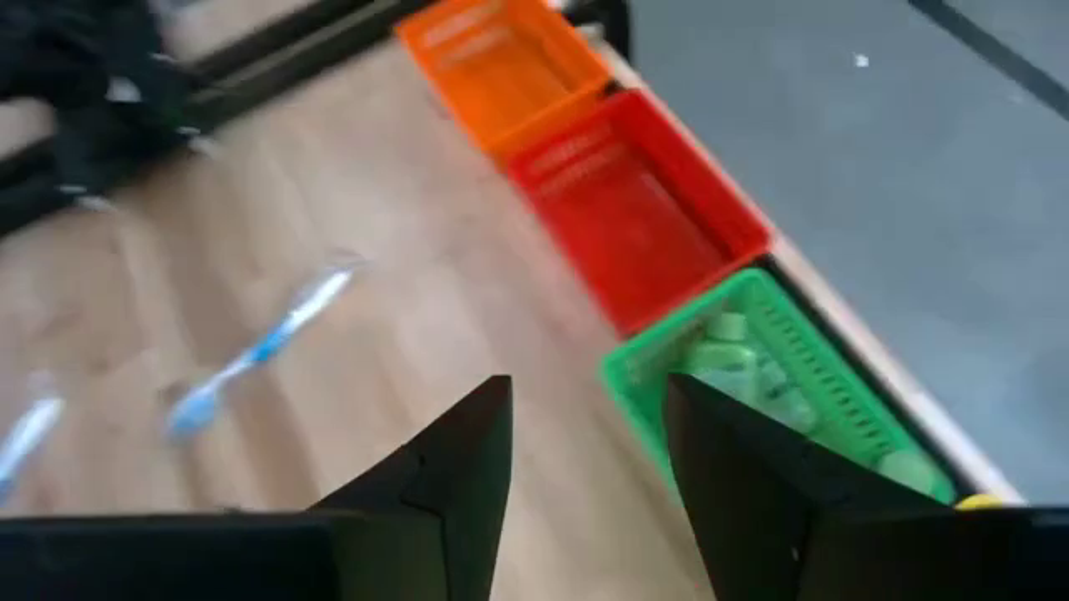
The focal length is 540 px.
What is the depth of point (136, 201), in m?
0.47
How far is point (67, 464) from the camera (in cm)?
38.5
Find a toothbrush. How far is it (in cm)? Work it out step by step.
Pixel: (194, 411)
Opposite edges: (170, 436), (340, 266)
Size in the image = √((340 − 170)² + (436 − 266)²) = 240 px
Actual size ≈ 17.0 cm
Distance = focal length × actual size ÷ size in the image = 540 × 17.0 ÷ 240 = 38.2 cm
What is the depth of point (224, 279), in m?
0.43
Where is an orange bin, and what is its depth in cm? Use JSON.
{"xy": [513, 69], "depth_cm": 46.7}
